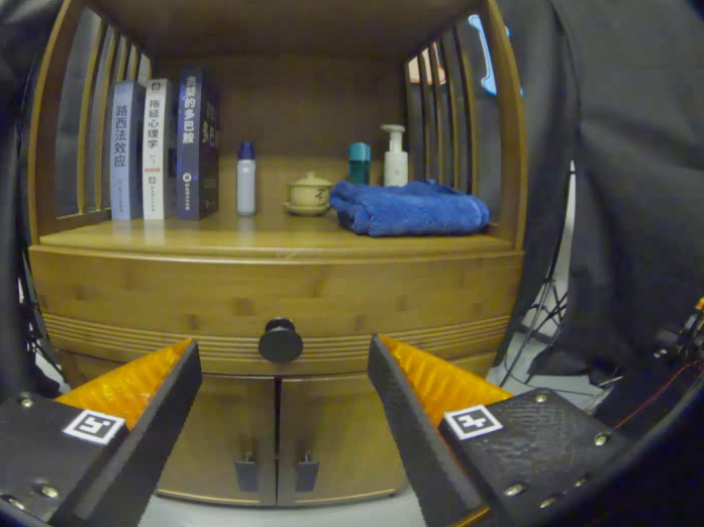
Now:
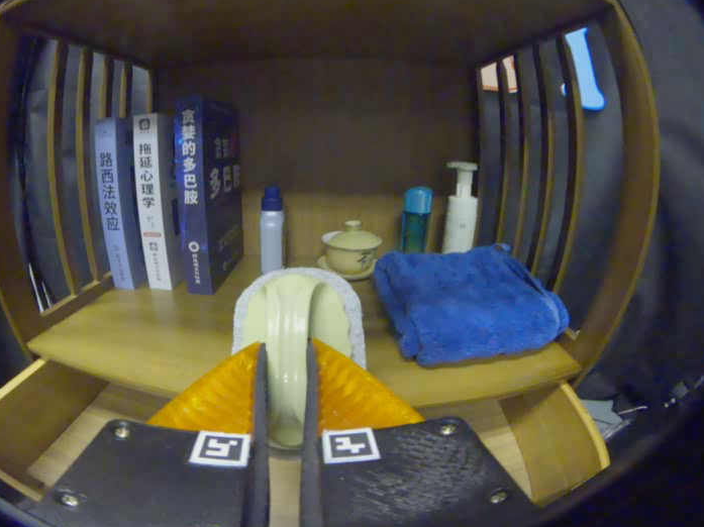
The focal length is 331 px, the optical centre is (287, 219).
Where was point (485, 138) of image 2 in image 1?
[411, 118]
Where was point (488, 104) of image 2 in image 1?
[413, 93]
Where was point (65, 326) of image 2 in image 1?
[75, 231]
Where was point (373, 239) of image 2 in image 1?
[327, 182]
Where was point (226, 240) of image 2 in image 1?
[209, 184]
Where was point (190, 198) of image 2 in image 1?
[188, 138]
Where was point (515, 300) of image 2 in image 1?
[440, 196]
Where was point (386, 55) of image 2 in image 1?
[335, 53]
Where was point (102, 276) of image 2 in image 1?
[103, 206]
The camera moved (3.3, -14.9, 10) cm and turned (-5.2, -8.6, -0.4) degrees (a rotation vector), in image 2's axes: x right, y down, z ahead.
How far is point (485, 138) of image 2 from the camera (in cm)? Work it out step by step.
Same point in image 1: (411, 118)
Lens distortion: too large to triangulate
Estimated depth ≈ 43.6 cm
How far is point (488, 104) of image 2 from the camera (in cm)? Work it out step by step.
Same point in image 1: (413, 93)
Lens distortion: too large to triangulate
Estimated depth ≈ 42.1 cm
